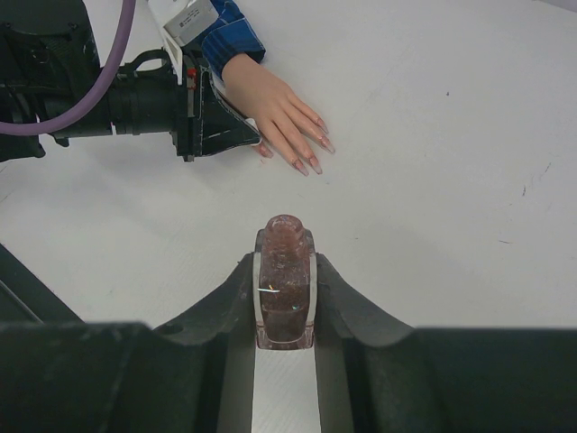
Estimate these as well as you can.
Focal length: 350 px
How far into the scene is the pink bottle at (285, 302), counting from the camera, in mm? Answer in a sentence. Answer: The pink bottle at (285, 302) sits 111 mm from the camera.
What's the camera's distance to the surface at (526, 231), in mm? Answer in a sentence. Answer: The depth of the surface at (526, 231) is 378 mm.
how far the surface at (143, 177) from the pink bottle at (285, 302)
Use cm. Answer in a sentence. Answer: The real-world distance between the surface at (143, 177) and the pink bottle at (285, 302) is approximately 40.8 cm.
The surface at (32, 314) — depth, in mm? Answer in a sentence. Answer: The surface at (32, 314) has a depth from the camera of 413 mm.
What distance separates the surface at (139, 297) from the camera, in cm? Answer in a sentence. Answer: Seen from the camera, the surface at (139, 297) lies at a depth of 40.4 cm.
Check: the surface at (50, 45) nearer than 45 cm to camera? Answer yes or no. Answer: yes
